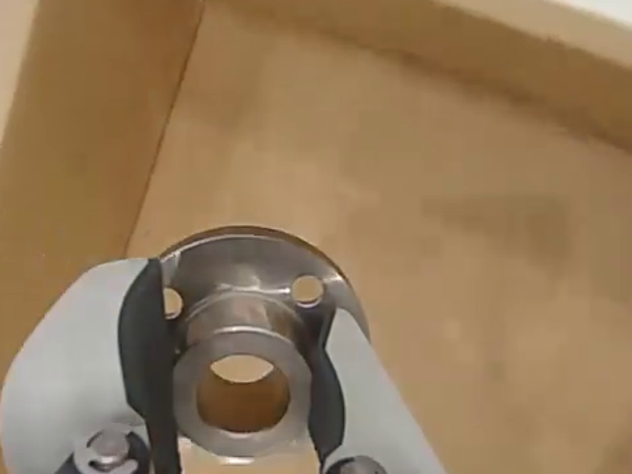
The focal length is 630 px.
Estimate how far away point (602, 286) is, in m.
0.187
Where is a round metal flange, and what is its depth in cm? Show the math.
Position in the image: (257, 292)
Opposite edges: (257, 228), (278, 447)
Span in the image = sqrt((278 - 257)^2 + (447 - 228)^2) = 220 px
True span ≈ 4.4 cm
Depth = focal length * true span / span in the image = 630 * 4.4 / 220 = 12.6 cm
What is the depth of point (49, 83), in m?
0.188
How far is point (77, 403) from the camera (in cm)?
9.3
